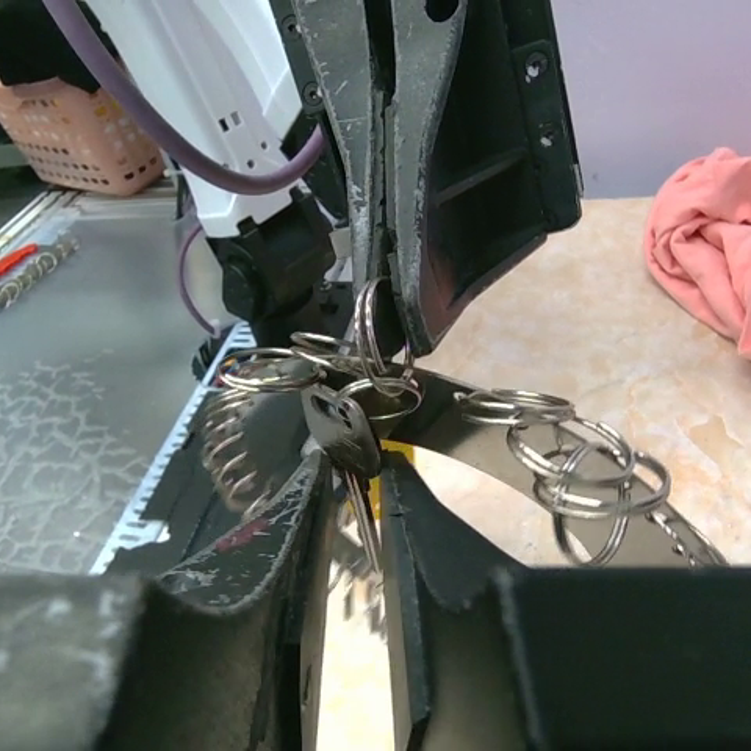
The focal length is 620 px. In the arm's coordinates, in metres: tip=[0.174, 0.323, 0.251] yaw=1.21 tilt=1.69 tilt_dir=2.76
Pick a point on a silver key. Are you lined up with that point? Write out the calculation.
Silver key: pixel (338, 423)
Spot straight below the gripper: (360, 463)
Error right in the picture ~ -0.001 m
Error up in the picture ~ -0.005 m (measured in the arm's xy plane; from this camera angle, the point appears above the landing spot)
Picture right, in the arm's axes = (cos(yaw), sin(yaw)) = (cos(1.21), sin(1.21)) = (0.353, 0.936)
Picture up, in the arm's axes = (-sin(yaw), cos(yaw)) = (-0.936, 0.353)
Move = error right * picture right + error up * picture up = -0.001 * (0.353, 0.936) + (-0.005) * (-0.936, 0.353) = (0.004, -0.003) m
New position = tip + move = (0.174, 0.323) + (0.004, -0.003) = (0.178, 0.320) m
Distance to move = sqrt(0.004**2 + (-0.003)**2) = 0.005 m
Lined up (within 0.02 m)? 0.005 < 0.02, so yes
